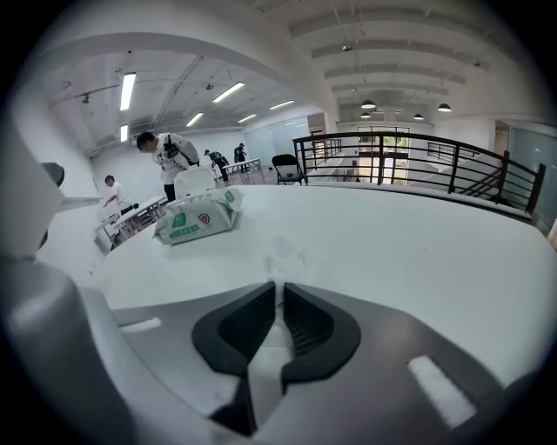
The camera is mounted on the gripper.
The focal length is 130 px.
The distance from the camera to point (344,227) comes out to 19.3 centimeters.
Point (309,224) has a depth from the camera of 21.3 centimeters.
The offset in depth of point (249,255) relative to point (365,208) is -5.6 centimeters.
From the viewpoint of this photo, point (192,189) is 24.6 centimeters away.
